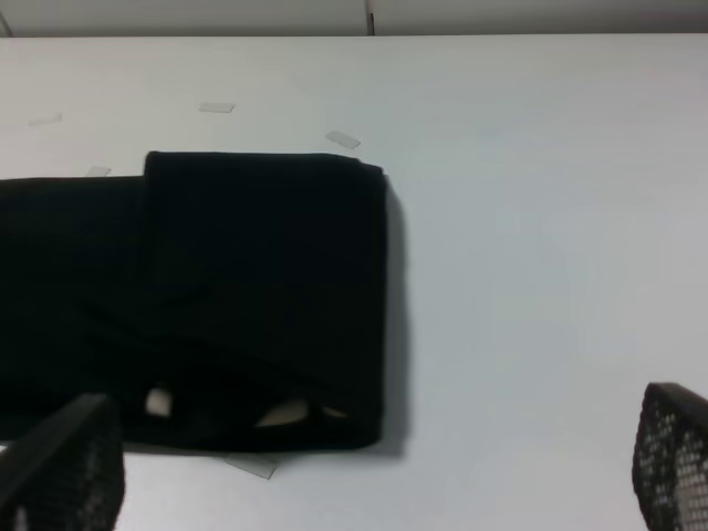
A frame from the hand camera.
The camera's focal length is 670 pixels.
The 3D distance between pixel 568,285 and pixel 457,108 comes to 207 millimetres.
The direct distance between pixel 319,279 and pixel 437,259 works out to 100 millimetres.
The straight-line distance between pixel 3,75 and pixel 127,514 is 498 millimetres.
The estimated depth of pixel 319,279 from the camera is 434 millimetres.
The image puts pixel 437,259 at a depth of 488 millimetres.
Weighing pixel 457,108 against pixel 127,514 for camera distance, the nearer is pixel 127,514.
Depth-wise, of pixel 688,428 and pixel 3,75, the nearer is pixel 688,428.
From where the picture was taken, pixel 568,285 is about 464 millimetres away.
